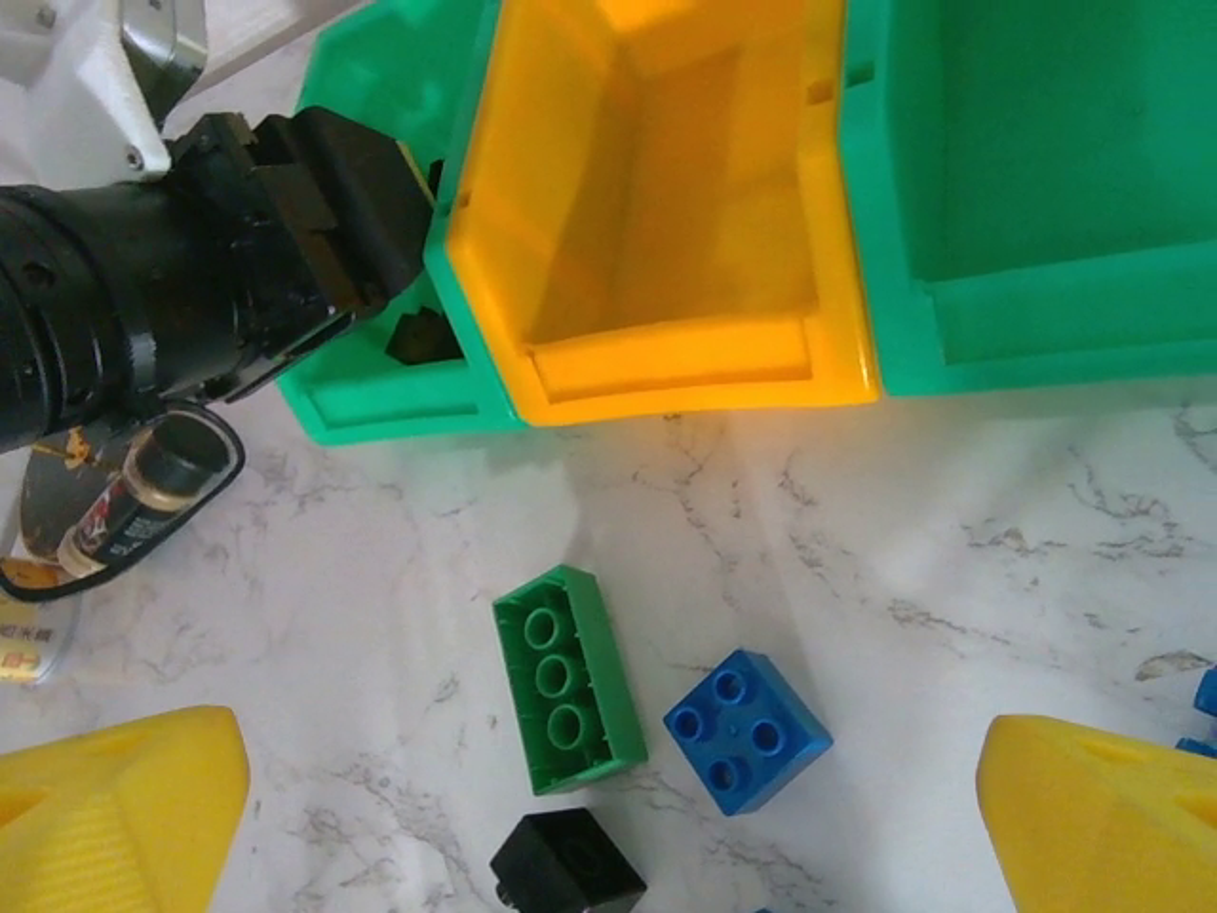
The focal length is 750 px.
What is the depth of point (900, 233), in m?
0.169
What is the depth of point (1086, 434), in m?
0.193
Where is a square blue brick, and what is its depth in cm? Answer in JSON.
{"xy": [742, 727], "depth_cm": 20.0}
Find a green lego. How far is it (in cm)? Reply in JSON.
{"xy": [580, 731], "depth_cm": 22.2}
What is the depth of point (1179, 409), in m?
0.183
